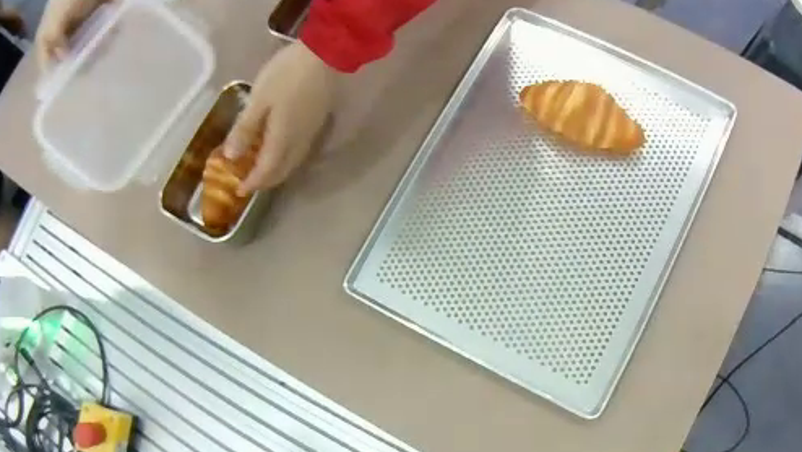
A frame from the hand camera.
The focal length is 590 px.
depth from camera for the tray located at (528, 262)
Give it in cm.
62.8
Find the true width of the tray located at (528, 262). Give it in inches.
12.3
